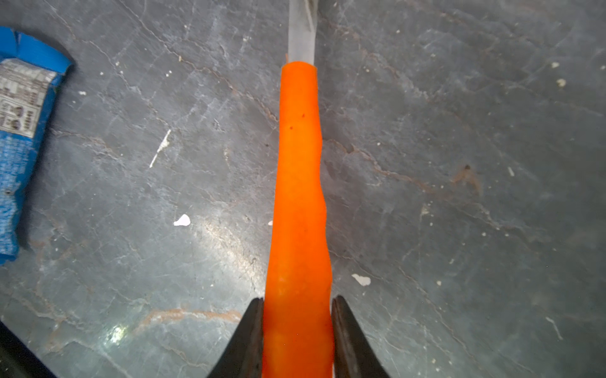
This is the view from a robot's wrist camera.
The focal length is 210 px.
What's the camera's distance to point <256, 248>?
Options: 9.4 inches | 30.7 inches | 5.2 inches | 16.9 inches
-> 5.2 inches
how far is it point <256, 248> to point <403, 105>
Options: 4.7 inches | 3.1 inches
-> 4.7 inches
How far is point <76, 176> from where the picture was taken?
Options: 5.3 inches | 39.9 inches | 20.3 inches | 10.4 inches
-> 5.3 inches
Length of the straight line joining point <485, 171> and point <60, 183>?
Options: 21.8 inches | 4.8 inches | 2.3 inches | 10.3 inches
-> 10.3 inches
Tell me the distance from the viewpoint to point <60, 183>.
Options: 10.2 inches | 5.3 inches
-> 5.3 inches
